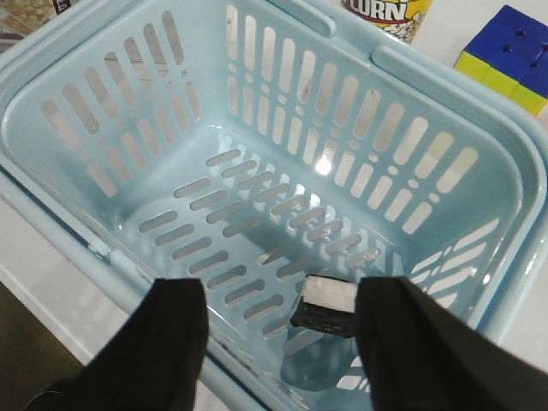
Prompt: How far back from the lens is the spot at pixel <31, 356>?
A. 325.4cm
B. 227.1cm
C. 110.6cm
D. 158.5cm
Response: C. 110.6cm

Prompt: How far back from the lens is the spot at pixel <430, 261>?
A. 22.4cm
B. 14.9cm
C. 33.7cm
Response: C. 33.7cm

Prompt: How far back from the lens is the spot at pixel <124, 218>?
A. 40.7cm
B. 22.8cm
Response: A. 40.7cm

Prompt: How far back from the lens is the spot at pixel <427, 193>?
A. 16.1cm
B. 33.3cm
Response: B. 33.3cm

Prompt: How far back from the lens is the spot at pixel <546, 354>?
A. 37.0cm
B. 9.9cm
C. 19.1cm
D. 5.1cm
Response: A. 37.0cm

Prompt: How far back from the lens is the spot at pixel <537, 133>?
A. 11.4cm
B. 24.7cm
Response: B. 24.7cm

